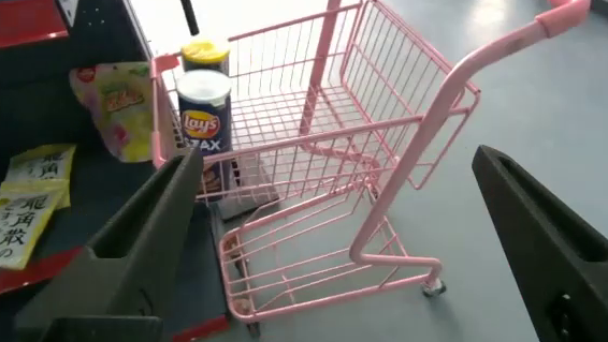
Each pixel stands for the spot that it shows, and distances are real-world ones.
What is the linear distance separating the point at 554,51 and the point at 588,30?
17.19 inches

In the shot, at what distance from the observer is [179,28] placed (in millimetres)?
2061

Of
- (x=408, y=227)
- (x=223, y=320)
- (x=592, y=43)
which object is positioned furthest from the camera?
(x=592, y=43)

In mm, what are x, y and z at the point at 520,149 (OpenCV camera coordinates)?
(941, -93, 1515)

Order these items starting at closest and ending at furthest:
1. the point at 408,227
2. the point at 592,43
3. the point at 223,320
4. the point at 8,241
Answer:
the point at 8,241 → the point at 223,320 → the point at 408,227 → the point at 592,43

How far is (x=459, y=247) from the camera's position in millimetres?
1218

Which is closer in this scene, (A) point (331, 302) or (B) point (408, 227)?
(A) point (331, 302)

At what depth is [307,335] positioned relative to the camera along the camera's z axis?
3.373 feet

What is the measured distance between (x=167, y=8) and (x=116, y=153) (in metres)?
1.793

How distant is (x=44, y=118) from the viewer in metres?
0.753

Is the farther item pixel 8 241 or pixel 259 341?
pixel 259 341

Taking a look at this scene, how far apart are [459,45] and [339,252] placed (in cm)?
166.6

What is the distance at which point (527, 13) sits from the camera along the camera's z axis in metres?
2.404

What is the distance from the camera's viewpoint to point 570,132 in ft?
5.190

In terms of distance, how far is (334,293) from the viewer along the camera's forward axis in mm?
1097

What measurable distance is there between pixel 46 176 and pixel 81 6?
0.344m

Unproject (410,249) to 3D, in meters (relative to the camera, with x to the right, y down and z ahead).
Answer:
(0.367, 0.271, 1.209)

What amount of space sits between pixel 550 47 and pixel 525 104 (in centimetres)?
64.8

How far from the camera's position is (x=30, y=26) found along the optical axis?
1.202ft

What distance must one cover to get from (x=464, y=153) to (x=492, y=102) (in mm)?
419

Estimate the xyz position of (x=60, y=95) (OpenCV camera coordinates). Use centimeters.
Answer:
(-50.4, -15.6, 73.1)

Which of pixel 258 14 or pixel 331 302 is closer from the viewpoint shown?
pixel 331 302

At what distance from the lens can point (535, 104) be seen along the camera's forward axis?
1.693 meters
